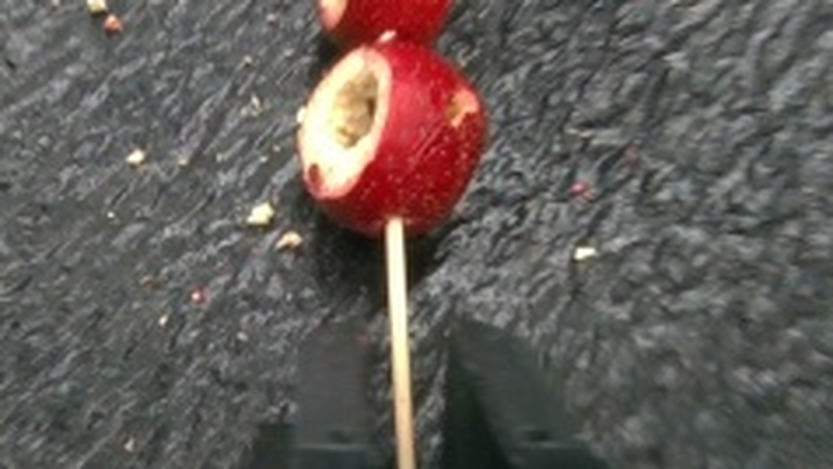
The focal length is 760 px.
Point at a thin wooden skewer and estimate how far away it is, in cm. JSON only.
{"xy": [393, 292], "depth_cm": 10.3}
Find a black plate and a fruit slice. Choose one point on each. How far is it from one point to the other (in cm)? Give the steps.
Black plate: pixel (736, 68), depth ≈ 14.7 cm
Fruit slice: pixel (393, 113), depth ≈ 9.7 cm
Gap in the image plane ≈ 7.5 cm
Depth gap = 14.7 - 9.7 = 5.0 cm
Straight-line distance = √(gap in the image plane² + depth gap²) = √(7.5² + 5.0²) = 9.0 cm
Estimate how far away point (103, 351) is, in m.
0.122
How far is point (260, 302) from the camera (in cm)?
13.1
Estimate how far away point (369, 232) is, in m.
0.111
